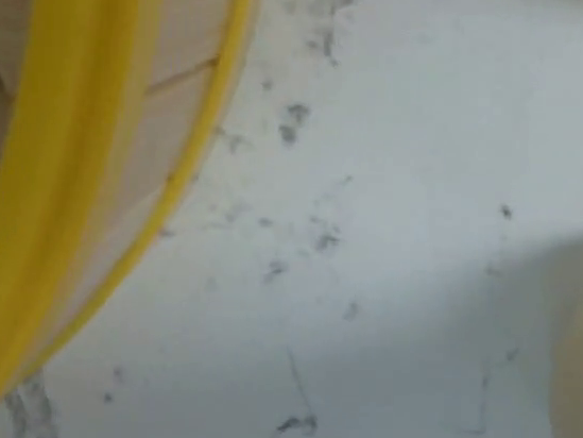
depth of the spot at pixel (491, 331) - 16.1 centimeters
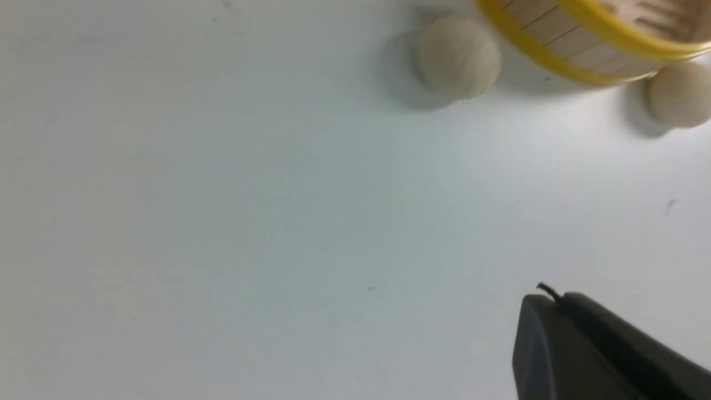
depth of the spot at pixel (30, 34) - 25.4 centimeters
